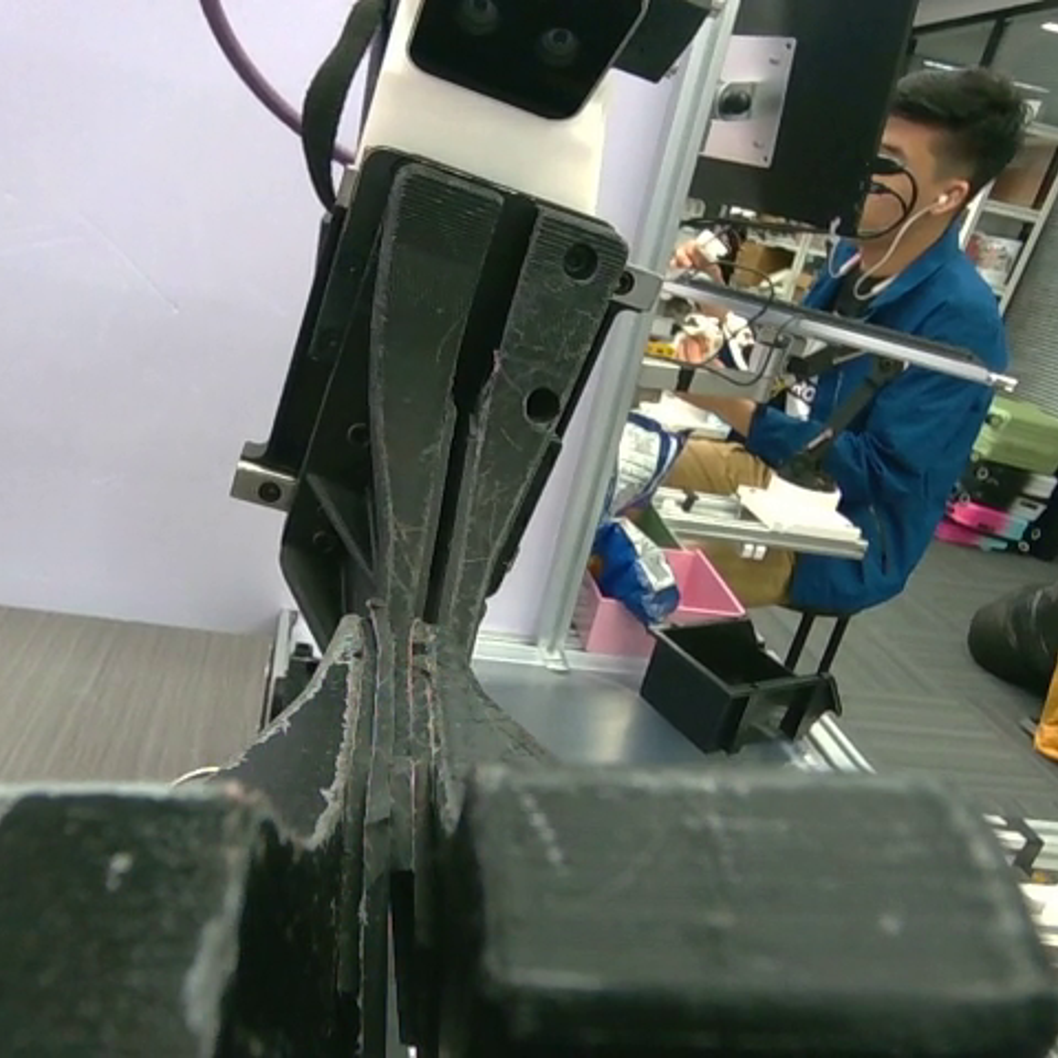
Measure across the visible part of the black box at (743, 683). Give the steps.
Actual size ≈ 17.7 cm
Edges: (642, 696), (826, 674)
Apparent size = √((826 − 642)² + (696 − 674)²) = 185 px
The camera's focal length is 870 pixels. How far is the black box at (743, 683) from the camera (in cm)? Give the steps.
Depth = focal length × actual size ÷ apparent size = 870 × 17.7 ÷ 185 = 83.2 cm
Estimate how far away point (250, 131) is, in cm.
73.0
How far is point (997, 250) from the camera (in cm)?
463.3
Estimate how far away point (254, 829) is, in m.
0.04
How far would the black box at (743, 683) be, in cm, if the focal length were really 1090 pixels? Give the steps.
Depth = focal length × actual size ÷ apparent size = 1090 × 17.7 ÷ 185 = 104.3 cm
